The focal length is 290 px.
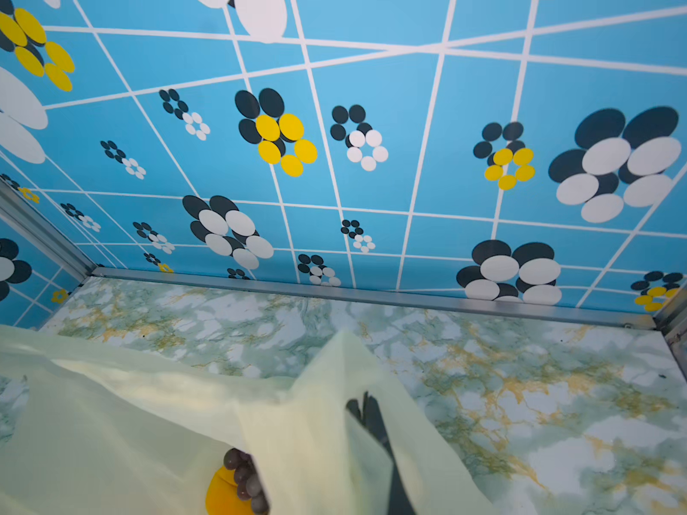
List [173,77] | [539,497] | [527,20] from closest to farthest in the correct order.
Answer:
[527,20]
[539,497]
[173,77]

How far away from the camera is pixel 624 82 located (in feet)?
0.81

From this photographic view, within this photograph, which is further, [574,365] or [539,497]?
[574,365]

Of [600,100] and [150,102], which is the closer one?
[600,100]

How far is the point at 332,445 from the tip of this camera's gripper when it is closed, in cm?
6.0

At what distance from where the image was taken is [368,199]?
16.52 inches

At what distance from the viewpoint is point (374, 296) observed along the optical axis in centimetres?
52.6

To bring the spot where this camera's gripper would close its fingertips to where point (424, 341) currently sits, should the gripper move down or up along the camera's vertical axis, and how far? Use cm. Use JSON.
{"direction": "down", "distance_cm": 7.4}

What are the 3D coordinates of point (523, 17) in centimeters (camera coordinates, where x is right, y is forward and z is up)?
(15.8, 23.9, 19.7)

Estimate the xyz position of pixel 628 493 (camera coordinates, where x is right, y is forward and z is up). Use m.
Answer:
(0.302, 0.294, -0.236)

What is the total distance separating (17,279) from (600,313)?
3.693ft

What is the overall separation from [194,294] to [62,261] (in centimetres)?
38.3

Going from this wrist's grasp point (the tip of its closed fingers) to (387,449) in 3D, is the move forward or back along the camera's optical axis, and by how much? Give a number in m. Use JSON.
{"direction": "back", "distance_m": 0.021}

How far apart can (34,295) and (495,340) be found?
0.96m

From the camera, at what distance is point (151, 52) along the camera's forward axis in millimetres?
351

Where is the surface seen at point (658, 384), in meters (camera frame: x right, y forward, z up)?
(0.401, 0.347, -0.152)

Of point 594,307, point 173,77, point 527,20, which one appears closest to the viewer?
point 527,20

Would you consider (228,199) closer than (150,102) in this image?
No

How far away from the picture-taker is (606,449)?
0.32m

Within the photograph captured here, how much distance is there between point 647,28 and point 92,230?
92.0 cm

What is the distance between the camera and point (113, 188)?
1.786 ft

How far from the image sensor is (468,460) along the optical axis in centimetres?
34.2

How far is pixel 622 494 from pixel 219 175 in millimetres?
630

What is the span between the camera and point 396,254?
480 millimetres

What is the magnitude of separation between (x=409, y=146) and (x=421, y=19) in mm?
120

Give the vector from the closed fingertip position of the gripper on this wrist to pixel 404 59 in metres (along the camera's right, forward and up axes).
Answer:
(0.060, 0.192, 0.239)

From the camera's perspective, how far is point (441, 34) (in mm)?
265
